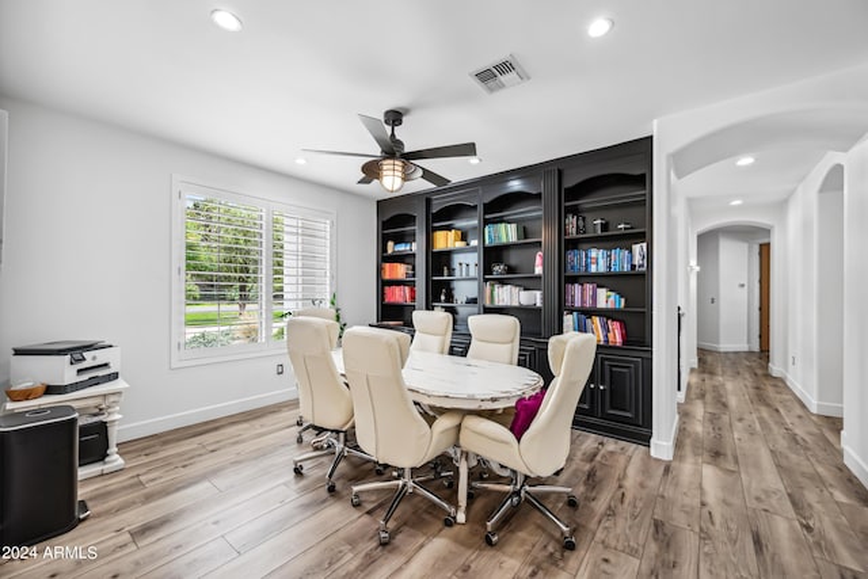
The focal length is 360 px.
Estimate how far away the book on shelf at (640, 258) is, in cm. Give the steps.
Edge pixels: (639, 242), (639, 271)
Actual span ≈ 27.1 cm
Apparent span = 271 − 242 = 29 px
Depth = focal length × actual span ÷ apparent span = 360 × 27.1 ÷ 29 = 336.4 cm
